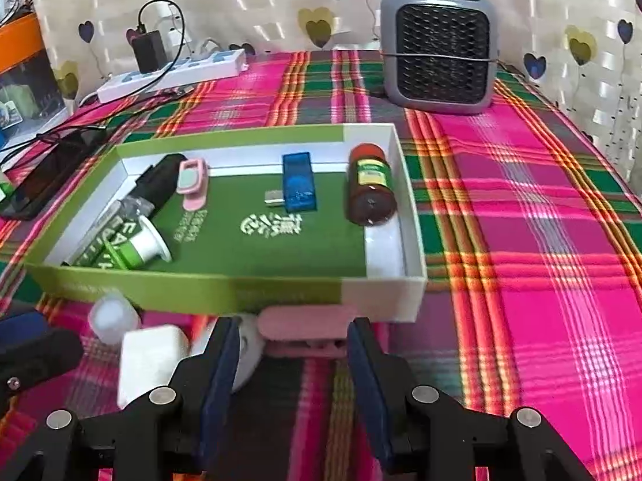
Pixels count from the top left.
**Question:** If a caption for this image read 'the pink clip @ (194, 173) is on the right, the brown bottle @ (370, 199) is on the left', would the caption contain an error?
**Answer:** Yes

**Question:** If the brown bottle @ (370, 199) is pushed straight away from the pink clip, which way does the brown bottle @ (370, 199) slide in the image, left or right?
**Answer:** Right

